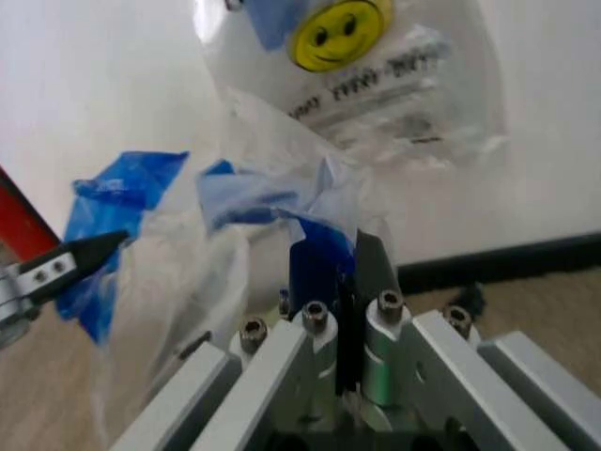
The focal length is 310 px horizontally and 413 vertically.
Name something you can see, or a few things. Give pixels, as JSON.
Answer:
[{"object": "bag", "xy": [254, 196]}]

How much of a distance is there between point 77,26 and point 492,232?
2.261 feet

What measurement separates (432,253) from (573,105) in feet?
0.744

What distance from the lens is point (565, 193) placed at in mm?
399

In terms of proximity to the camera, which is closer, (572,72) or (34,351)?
(572,72)

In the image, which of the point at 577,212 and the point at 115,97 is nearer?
the point at 577,212

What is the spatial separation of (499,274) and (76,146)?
0.802 metres

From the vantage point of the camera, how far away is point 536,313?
1.413 ft

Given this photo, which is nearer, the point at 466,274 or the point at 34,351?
the point at 466,274

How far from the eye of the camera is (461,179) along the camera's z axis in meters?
0.428

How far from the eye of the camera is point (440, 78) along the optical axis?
1.179 feet

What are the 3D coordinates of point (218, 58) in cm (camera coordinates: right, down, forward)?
(-10.6, -16.8, 40.4)

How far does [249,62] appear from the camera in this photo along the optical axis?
1.305 ft

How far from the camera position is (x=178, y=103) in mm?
497

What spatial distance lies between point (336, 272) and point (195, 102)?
452mm

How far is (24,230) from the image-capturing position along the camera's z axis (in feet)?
2.637

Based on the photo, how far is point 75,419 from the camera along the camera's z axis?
0.777m

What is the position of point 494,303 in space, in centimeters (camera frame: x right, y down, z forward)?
(30.5, 8.8, 46.9)
